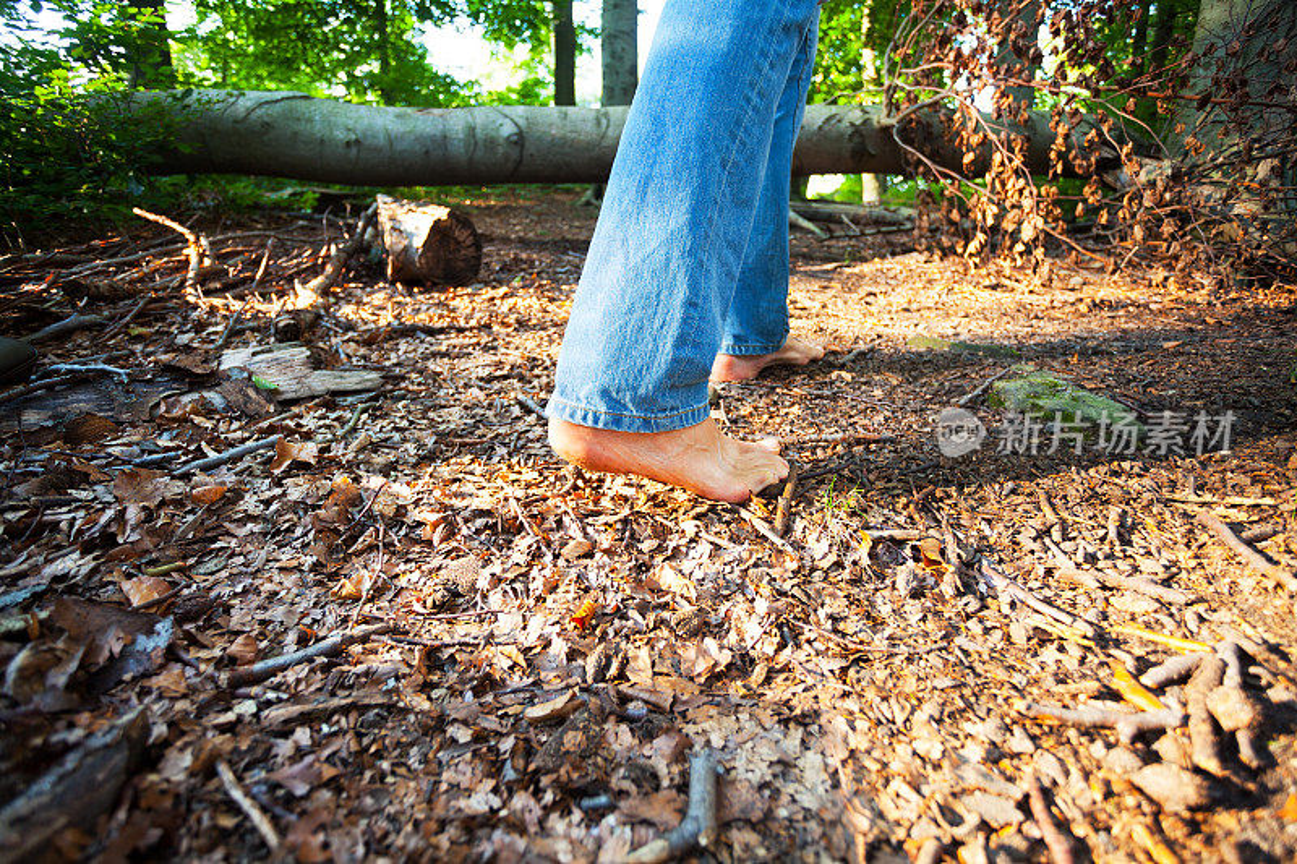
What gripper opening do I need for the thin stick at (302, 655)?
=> 0.010 m.
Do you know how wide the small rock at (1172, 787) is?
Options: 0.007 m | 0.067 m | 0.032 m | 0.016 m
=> 0.032 m
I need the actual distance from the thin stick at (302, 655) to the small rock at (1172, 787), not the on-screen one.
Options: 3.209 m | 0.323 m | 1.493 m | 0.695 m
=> 0.695 m
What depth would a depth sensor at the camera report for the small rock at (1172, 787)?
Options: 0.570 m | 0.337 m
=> 0.570 m
